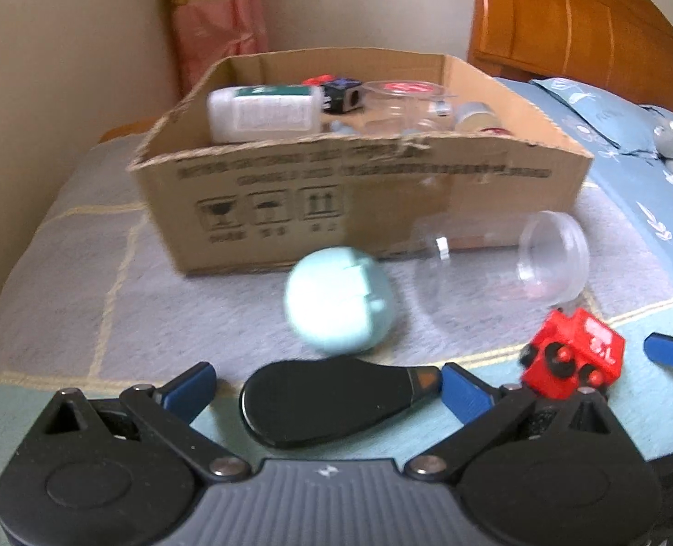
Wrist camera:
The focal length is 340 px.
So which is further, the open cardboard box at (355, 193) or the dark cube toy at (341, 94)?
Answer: It would be the dark cube toy.
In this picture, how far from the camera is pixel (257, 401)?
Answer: Depth: 4.8 in.
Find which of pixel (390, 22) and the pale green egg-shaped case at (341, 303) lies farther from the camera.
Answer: Pixel (390, 22), by depth.
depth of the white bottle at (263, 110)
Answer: 8.7 in.
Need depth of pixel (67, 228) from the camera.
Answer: Close to 8.5 in.
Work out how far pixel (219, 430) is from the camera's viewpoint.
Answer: 5.2 in from the camera.
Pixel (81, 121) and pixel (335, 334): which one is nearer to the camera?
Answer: Pixel (335, 334), it seems.
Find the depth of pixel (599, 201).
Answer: About 10.3 in.
